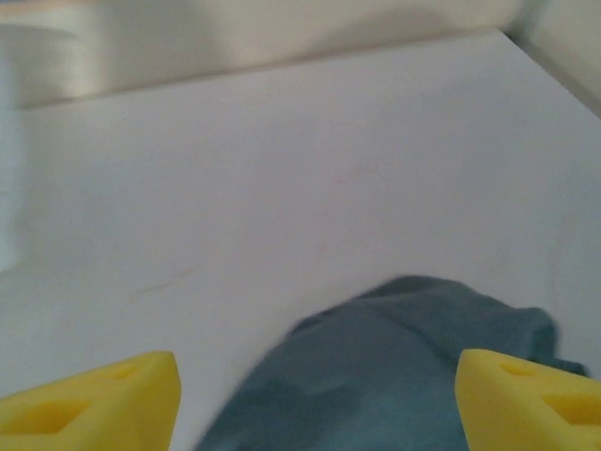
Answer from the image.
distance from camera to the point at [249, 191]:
46.2 cm
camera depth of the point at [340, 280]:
41.2 cm
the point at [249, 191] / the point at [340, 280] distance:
14.3 cm
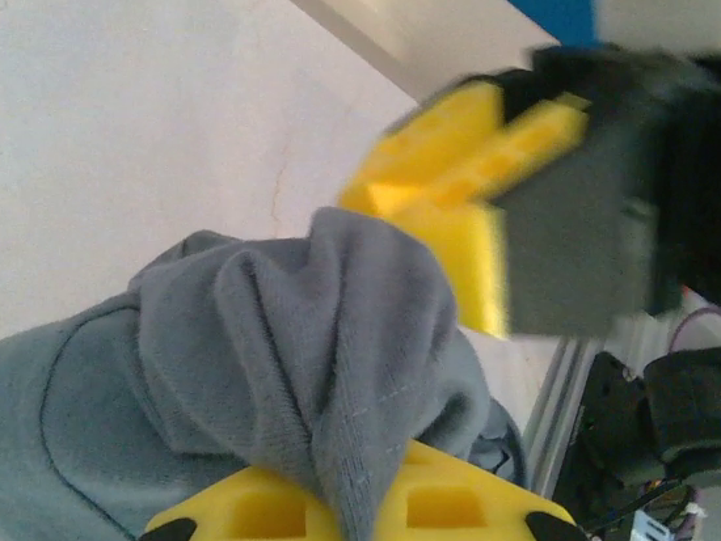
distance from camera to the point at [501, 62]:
60.7 cm
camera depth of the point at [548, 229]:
11.5 cm
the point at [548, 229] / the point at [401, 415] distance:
6.3 cm
